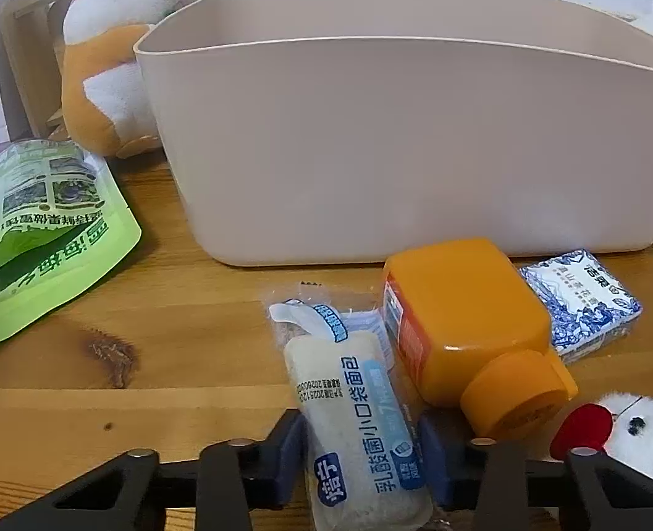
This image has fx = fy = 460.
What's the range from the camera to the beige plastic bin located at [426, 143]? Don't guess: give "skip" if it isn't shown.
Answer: 6.9 inches
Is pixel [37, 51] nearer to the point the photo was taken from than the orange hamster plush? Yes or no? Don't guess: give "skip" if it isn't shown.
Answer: no
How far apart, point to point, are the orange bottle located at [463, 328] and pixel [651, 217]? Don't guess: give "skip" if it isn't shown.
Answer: 6.0 inches
